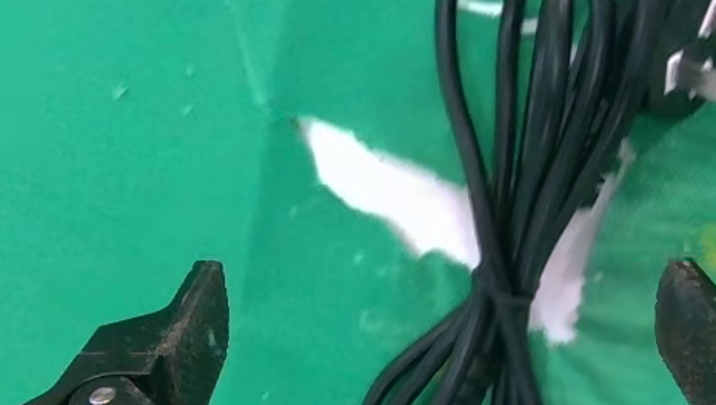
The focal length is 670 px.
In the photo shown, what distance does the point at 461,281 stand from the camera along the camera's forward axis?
220mm

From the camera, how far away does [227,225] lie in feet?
0.85

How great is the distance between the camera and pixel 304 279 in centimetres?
24.7

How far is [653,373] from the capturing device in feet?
0.65

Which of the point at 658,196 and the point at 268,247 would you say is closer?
the point at 658,196

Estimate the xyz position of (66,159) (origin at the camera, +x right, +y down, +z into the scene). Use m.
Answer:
(-0.122, -0.018, 0.291)

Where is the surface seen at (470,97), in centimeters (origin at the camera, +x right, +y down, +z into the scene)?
(3.6, -3.3, 21.2)

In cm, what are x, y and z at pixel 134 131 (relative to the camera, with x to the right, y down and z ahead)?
(-8.7, -2.8, 27.2)

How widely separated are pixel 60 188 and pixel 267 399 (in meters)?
0.13

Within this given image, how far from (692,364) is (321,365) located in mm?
144

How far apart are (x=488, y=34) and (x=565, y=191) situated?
0.06 m

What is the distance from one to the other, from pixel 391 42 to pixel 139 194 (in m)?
0.12

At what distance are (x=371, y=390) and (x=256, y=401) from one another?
2.17 inches

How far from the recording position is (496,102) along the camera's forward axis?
201 millimetres

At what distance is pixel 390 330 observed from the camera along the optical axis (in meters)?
0.23

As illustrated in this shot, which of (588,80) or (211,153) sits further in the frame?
(211,153)

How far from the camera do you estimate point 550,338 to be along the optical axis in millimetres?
211

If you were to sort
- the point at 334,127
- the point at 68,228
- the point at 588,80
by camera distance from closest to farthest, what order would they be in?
the point at 588,80 → the point at 334,127 → the point at 68,228

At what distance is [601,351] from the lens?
0.674ft

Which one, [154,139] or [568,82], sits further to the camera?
[154,139]

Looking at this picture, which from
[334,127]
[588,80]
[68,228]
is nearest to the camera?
[588,80]

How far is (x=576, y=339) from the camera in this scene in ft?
0.68

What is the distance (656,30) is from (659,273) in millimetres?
74
